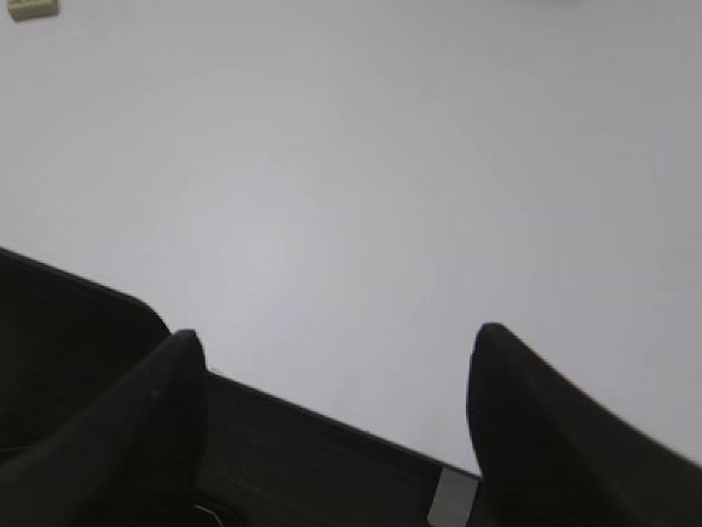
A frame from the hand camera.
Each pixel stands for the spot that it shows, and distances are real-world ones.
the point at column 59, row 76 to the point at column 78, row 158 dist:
69 mm
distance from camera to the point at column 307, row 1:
431 mm
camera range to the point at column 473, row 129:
390 mm
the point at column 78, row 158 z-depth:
373 mm
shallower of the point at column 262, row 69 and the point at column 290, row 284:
the point at column 290, row 284
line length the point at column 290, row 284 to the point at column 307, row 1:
220 mm
